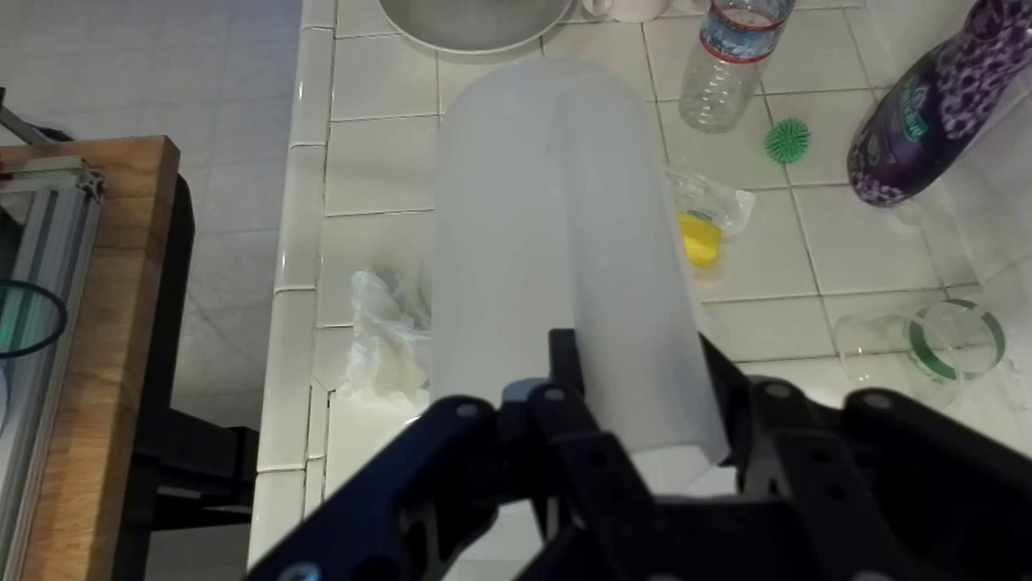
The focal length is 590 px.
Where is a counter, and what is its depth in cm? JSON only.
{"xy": [380, 161], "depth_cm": 57.0}
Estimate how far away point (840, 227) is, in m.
0.532
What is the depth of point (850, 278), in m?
0.515
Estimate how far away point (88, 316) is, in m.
0.534
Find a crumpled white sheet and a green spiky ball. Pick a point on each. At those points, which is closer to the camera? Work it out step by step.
Crumpled white sheet: at (383, 347), depth: about 47.1 cm
Green spiky ball: at (786, 141), depth: about 55.4 cm
Compare the depths: 47.1 < 55.4
Closer to the camera: crumpled white sheet
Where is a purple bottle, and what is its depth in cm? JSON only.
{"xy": [911, 128], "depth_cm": 46.9}
